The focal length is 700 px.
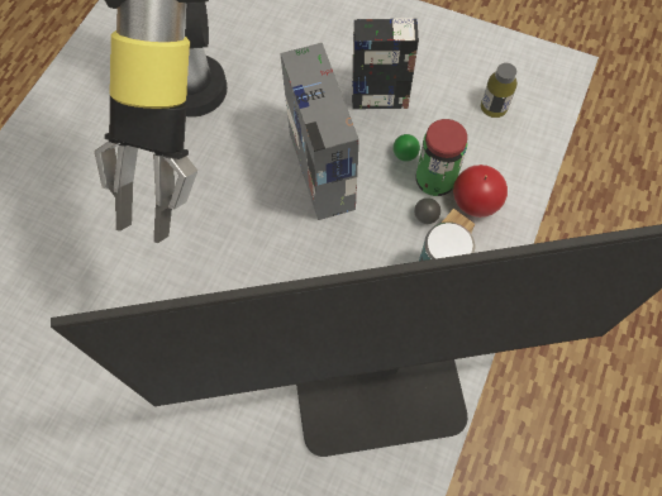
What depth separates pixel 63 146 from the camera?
1.131 m

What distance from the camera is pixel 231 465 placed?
94.2 centimetres

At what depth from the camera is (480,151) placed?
3.671 ft

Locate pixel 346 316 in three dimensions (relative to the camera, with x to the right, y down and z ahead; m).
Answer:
(0.014, 0.064, 0.660)

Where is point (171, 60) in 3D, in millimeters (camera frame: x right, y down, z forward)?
(-150, -176, 644)

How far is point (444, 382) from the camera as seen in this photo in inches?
38.22

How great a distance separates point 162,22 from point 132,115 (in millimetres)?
102

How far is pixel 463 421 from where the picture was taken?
0.951 metres

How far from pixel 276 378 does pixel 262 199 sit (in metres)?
0.338

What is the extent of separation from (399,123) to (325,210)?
0.690 feet

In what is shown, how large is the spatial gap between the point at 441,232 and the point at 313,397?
28.2cm

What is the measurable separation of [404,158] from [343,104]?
212mm

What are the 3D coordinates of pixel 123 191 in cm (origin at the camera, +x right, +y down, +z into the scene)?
(-21.9, -5.9, 73.2)

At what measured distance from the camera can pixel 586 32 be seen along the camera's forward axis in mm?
2203

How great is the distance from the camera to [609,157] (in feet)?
6.658

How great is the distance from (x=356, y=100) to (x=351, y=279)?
24.27 inches

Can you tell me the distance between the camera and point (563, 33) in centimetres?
220.2

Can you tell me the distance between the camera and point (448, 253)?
92.1 cm
